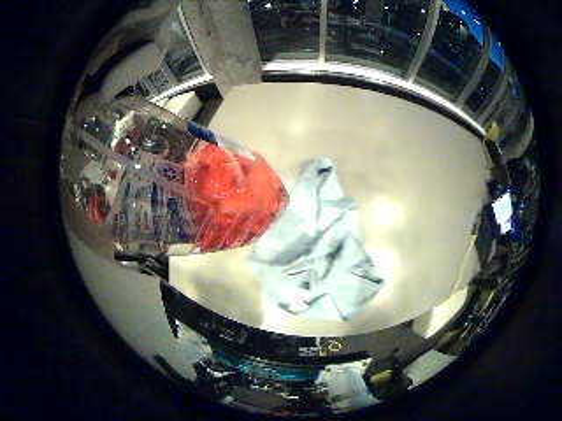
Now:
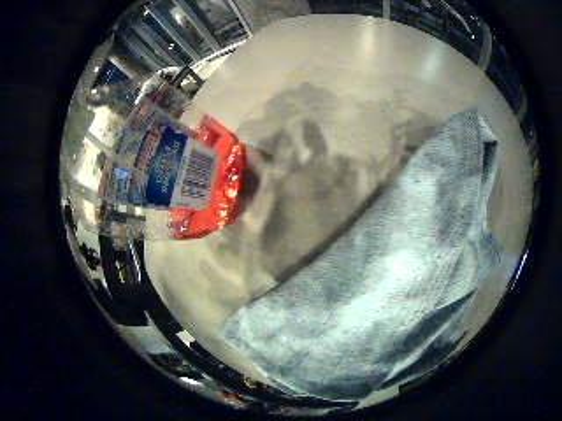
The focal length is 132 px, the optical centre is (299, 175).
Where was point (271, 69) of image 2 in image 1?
[244, 145]
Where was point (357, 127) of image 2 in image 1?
[282, 173]
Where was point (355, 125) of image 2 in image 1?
[281, 173]
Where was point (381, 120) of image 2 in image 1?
[290, 169]
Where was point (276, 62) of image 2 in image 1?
[246, 140]
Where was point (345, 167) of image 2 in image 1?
[279, 187]
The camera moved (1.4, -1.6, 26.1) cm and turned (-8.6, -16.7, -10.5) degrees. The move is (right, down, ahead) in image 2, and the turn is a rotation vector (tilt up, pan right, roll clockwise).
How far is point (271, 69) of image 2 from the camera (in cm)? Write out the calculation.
Match in image 1: (244, 145)
Lens distortion: too large to triangulate
Estimated depth ≈ 17.3 cm
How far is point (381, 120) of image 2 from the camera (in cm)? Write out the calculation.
Match in image 1: (290, 169)
Lens distortion: too large to triangulate
Estimated depth ≈ 10.7 cm
